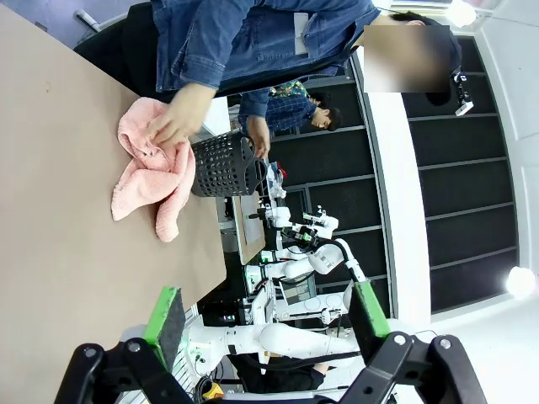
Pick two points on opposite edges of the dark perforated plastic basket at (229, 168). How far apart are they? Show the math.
Physical size ≈ 21.1 cm
Opposite edges: (229, 132), (229, 195)
Size in the image = 195 - 132 = 63 px
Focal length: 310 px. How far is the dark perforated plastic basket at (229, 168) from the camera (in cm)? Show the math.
Distance = focal length * physical size / size in the image = 310 * 21.1 / 63 = 103.8 cm
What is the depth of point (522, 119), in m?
3.184
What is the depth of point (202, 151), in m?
0.973
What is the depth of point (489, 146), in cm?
387.5
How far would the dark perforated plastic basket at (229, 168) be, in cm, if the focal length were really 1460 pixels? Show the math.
Distance = focal length * physical size / size in the image = 1460 * 21.1 / 63 = 489.0 cm
